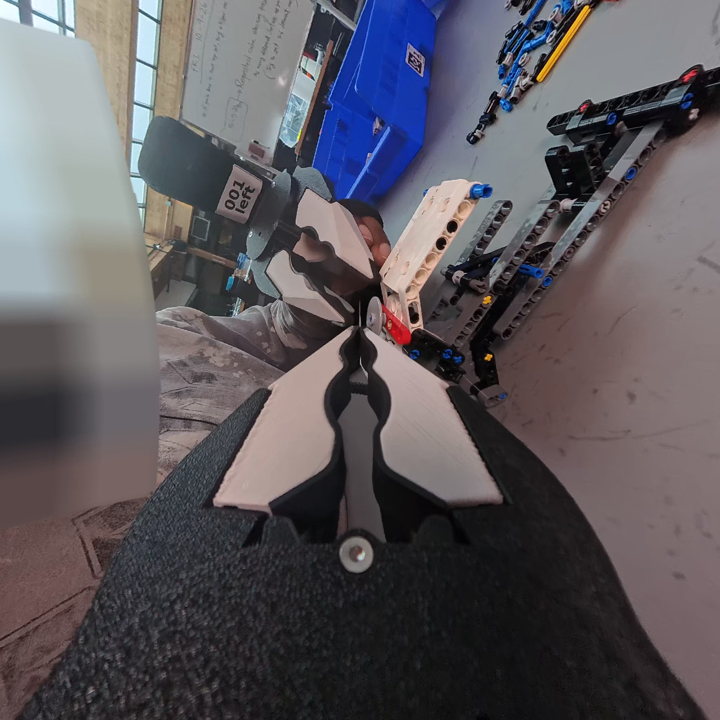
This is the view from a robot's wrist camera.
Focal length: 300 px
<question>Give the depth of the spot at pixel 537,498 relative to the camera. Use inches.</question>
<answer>2.5 inches</answer>
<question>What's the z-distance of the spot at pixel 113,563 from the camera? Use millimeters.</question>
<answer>54 millimeters</answer>
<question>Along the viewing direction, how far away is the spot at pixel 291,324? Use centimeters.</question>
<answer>43.9 centimeters</answer>
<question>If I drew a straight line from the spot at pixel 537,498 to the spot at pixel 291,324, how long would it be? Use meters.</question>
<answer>0.407 meters</answer>
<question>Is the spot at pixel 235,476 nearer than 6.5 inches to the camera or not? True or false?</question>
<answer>True</answer>
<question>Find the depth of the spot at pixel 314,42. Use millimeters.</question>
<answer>2248 millimeters</answer>
